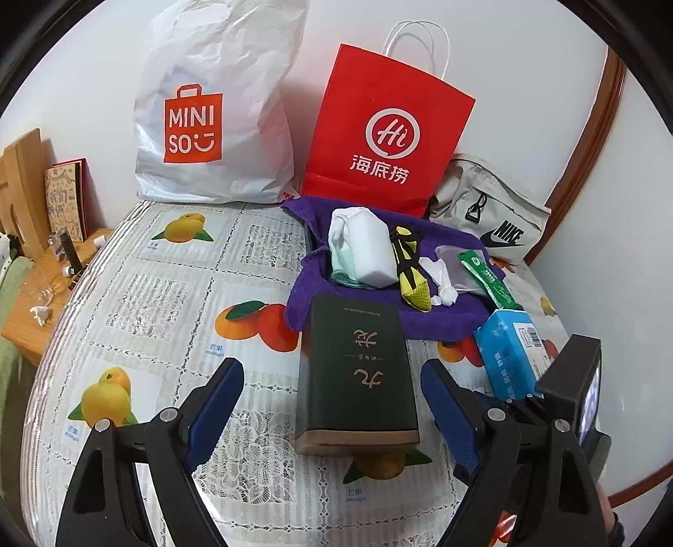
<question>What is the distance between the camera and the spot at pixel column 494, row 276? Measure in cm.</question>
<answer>35.6 cm</answer>
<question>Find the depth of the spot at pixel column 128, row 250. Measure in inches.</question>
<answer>9.7 in</answer>
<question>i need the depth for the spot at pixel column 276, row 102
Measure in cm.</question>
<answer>25.6 cm</answer>
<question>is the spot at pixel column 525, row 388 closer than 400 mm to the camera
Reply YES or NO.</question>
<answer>YES</answer>
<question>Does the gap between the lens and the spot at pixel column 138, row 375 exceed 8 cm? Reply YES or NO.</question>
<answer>YES</answer>
